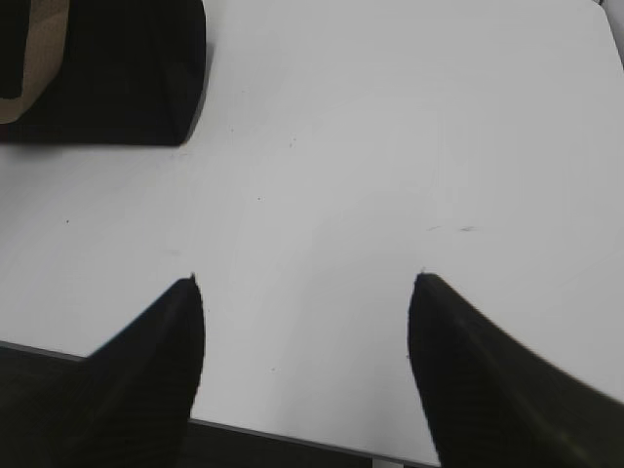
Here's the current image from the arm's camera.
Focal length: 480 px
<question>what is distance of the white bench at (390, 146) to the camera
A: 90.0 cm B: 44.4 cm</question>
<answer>B</answer>
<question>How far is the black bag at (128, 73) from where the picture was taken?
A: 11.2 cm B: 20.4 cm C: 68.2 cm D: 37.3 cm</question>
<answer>D</answer>
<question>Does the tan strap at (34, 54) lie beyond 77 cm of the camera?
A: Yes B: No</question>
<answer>B</answer>
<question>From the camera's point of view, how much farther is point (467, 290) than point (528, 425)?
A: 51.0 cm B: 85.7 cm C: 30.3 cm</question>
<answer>C</answer>
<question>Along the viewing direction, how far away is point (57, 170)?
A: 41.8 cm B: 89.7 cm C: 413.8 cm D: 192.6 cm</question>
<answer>A</answer>
